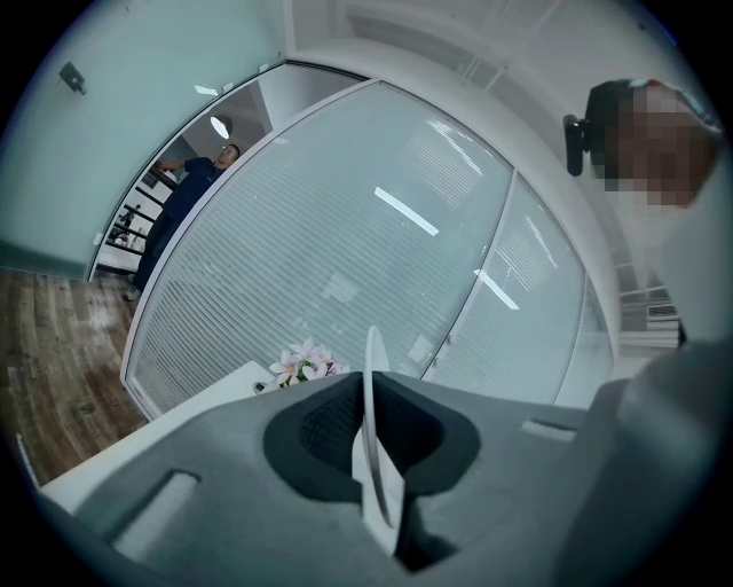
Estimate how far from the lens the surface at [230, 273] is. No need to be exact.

I'd estimate 52 cm.

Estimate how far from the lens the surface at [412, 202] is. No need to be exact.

I'd estimate 65 cm.

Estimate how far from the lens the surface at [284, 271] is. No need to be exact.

I'd estimate 55 cm.

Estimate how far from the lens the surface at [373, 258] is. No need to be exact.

I'd estimate 60 cm.

